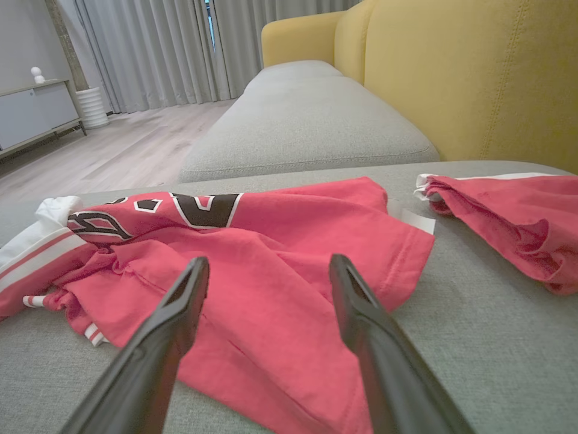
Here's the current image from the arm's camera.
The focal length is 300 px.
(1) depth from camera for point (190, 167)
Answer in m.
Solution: Approximately 0.616 m
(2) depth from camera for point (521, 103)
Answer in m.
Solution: Approximately 0.494 m
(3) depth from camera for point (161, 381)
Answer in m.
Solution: Approximately 0.064 m
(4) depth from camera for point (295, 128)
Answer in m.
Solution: Approximately 0.672 m
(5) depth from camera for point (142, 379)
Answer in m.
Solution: Approximately 0.060 m
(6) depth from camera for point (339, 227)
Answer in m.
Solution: Approximately 0.220 m
